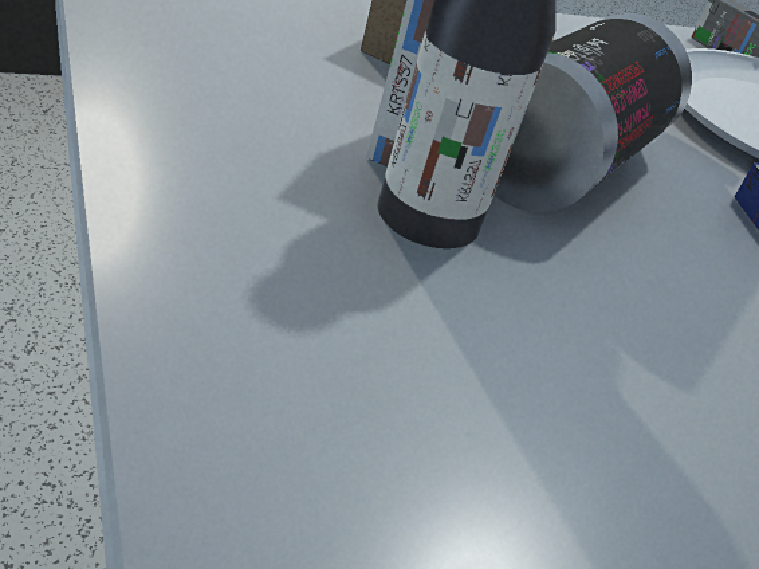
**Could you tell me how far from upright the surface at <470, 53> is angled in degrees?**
0°

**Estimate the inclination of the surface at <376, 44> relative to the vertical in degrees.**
0°

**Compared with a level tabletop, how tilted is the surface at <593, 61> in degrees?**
9°

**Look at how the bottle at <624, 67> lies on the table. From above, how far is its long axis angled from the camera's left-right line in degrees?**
53°

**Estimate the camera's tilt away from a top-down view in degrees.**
51°

